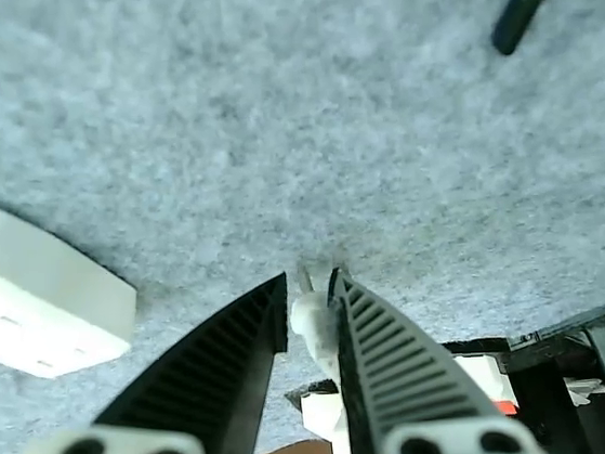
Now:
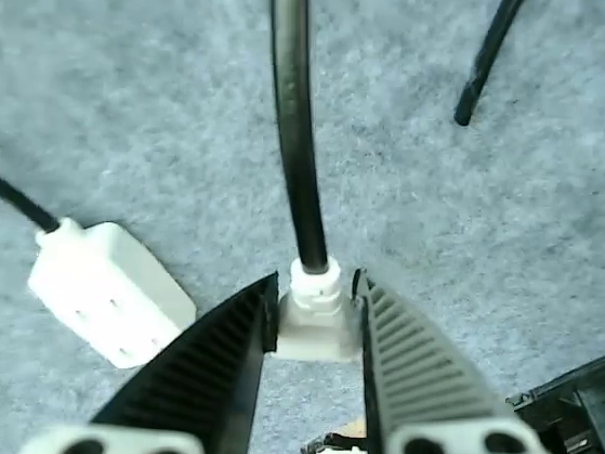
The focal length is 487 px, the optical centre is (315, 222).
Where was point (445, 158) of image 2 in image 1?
[469, 97]
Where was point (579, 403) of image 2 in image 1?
[588, 343]
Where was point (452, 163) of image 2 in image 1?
[479, 103]
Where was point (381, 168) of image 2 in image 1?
[375, 116]
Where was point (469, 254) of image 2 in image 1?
[484, 210]
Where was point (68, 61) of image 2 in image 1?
out of view
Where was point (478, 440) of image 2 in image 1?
on the gripper
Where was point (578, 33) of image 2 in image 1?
out of view
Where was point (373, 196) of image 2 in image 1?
[363, 151]
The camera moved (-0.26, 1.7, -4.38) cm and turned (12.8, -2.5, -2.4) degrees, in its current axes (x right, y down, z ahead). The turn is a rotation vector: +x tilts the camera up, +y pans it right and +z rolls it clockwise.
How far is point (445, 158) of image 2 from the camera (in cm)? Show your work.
Match in image 1: (469, 97)
Lens distortion: small
With the camera's turn undone = (469, 97) rotated by (-12.8, 2.5, 2.4) degrees = (491, 214)
Parallax in y = 214 − 158 = 56 px
Pixels from centre = 214 − 222 = -8 px
Depth = (focal length × move down − pixels from centre × move ahead) / parallax = (487 × 1.7 − (-8) × (-4.38)) / 56 = (827.9 − 35.04) / 56 = 792.86 / 56 = 14.2 cm
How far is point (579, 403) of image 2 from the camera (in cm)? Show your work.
Match in image 1: (588, 343)
Lens distortion: small
With the camera's turn undone = (588, 343) rotated by (-12.8, 2.5, 2.4) degrees = (635, 487)
Parallax in y = 487 − 403 = 84 px
Pixels from centre = 487 − 222 = 265 px
Depth = (focal length × move down − pixels from centre × move ahead) / parallax = (487 × 1.7 − 265 × (-4.38)) / 84 = (827.9 − (-1160.7)) / 84 = 1988.6 / 84 = 23.7 cm
